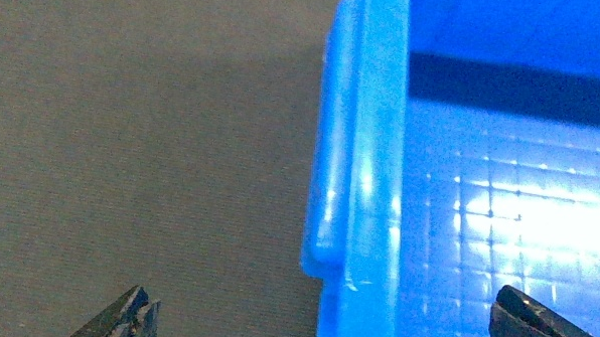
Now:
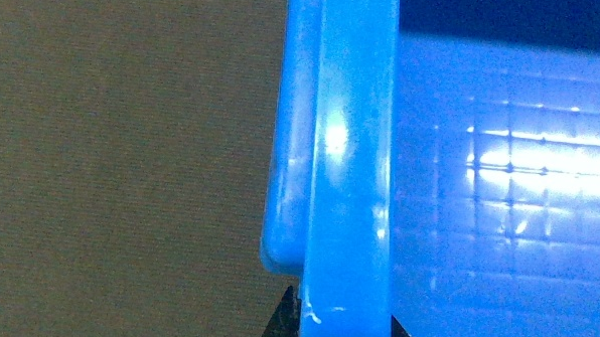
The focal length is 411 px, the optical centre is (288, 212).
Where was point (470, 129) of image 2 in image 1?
[457, 179]
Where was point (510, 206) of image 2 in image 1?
[491, 246]
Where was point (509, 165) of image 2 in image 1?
[490, 211]
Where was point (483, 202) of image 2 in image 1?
[468, 241]
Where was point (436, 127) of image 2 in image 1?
[428, 175]
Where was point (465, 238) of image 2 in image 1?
[452, 271]
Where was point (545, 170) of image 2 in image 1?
[519, 217]
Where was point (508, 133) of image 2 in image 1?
[489, 184]
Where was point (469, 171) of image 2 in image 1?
[456, 215]
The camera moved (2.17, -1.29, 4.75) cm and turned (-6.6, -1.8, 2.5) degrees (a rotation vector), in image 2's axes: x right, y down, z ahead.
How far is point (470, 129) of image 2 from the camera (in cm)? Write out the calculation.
Same point in image 1: (457, 179)
Lens distortion: small
Without the rotation = (457, 179) rotated by (6.6, 1.8, -2.5) degrees = (473, 122)
Parallax in y = 122 - 129 = -7 px, too small to triangulate
Estimated depth ~ 24.9 cm
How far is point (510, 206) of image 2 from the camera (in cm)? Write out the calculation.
Same point in image 1: (491, 246)
Lens distortion: small
Without the rotation = (491, 246) rotated by (6.6, 1.8, -2.5) degrees = (507, 189)
Parallax in y = 189 - 206 = -17 px
Pixels from centre = 189 - 212 = -23 px
Depth = (focal length * move down - pixels from centre * move ahead) / parallax = (411 * (-1.29) - (-23) * 4.75) / (-17) = (-530.19 - (-109.25)) / (-17) = -420.94 / (-17) = 24.8 cm
